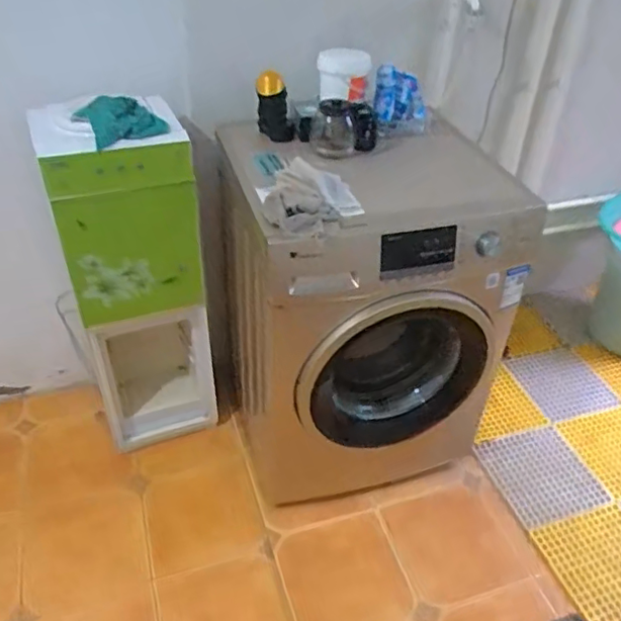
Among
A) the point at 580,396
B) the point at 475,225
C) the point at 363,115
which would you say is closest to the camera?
the point at 475,225

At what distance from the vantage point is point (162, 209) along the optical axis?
1298 millimetres

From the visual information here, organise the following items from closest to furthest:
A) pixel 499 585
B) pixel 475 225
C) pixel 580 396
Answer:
pixel 475 225, pixel 499 585, pixel 580 396

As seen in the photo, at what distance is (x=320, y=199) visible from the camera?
3.710 feet

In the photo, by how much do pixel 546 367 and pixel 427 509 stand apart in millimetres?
705

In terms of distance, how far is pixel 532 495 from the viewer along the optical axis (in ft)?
5.46

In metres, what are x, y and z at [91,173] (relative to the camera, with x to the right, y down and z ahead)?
(-0.423, -0.265, 1.177)

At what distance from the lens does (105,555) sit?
58.29 inches

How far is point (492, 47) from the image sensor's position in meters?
1.63

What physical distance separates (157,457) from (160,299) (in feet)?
1.81

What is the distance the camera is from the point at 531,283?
7.443ft

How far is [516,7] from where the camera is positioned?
1.57 metres

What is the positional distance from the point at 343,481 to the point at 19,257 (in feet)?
3.36

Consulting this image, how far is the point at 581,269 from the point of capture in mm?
2217

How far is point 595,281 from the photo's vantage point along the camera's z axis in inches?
87.80

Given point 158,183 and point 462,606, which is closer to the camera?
point 158,183

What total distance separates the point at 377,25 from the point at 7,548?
1.55m

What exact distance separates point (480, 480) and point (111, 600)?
3.279 feet

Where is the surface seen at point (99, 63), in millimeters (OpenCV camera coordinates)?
(-427, -501, 1233)

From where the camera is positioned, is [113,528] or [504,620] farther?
[113,528]

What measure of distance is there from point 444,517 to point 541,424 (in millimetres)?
448

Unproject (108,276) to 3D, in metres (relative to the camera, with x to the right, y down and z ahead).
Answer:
(-0.449, -0.075, 1.353)

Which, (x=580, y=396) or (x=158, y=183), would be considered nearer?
(x=158, y=183)
